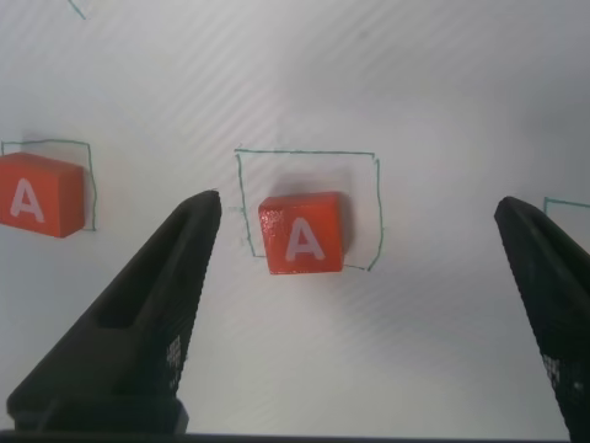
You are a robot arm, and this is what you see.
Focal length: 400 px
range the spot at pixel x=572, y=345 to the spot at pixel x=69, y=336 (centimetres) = 10
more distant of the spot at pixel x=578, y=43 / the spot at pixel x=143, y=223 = spot at pixel x=143, y=223
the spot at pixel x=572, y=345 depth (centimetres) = 8
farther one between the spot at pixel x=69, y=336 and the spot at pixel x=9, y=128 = spot at pixel x=9, y=128
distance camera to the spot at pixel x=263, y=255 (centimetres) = 18
